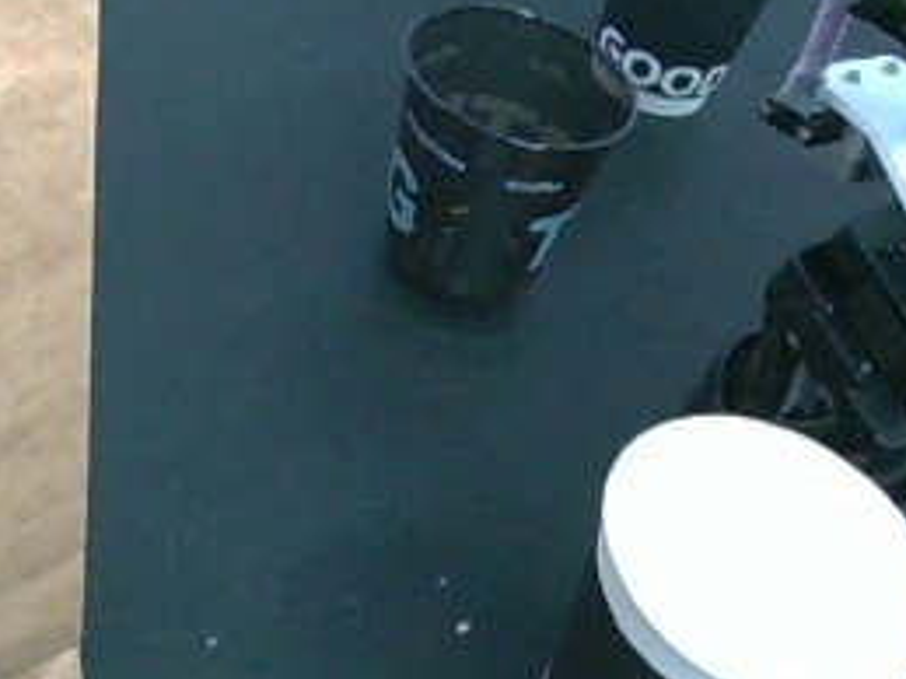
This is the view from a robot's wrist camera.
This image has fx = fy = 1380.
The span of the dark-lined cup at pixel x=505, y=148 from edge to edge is 74 mm.
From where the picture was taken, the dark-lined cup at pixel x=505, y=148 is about 472 mm away.
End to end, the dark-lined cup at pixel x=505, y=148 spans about 114 mm.
